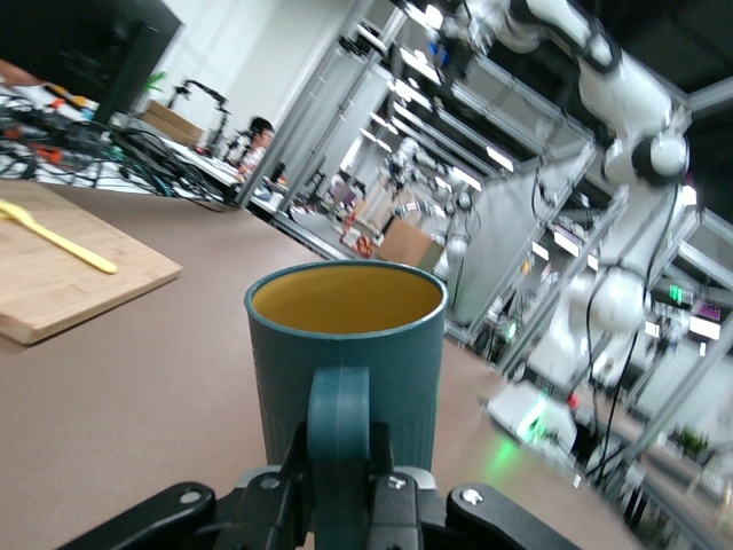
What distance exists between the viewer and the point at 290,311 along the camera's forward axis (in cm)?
20.0

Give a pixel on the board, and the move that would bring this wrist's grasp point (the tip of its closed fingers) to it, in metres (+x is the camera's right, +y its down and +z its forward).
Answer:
[46,282], offset (-0.294, -0.060, 0.250)

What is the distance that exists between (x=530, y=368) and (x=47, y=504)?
2.915ft

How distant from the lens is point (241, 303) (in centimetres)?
71.9

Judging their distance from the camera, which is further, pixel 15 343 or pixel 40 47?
pixel 40 47

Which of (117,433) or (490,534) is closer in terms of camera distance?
(490,534)

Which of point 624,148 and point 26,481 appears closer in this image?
point 26,481

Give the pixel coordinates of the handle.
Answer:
(339, 431)

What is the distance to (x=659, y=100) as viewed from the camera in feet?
2.955

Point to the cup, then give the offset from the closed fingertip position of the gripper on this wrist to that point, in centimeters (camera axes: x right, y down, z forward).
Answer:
[346,355], offset (0.3, -3.8, -2.3)

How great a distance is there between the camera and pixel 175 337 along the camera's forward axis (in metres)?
0.498

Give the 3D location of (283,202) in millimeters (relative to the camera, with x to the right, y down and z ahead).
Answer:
(-427, -383, 2189)

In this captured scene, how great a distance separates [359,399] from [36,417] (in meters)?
0.280

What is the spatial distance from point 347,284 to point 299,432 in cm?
7.8

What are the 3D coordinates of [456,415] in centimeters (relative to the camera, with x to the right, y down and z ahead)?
(16.5, 25.9, 84.8)

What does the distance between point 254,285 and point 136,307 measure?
396 mm

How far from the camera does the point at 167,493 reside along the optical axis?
4.33 inches

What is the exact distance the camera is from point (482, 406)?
102.5cm

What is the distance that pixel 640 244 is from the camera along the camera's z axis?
887 millimetres

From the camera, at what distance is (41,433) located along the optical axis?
0.938ft
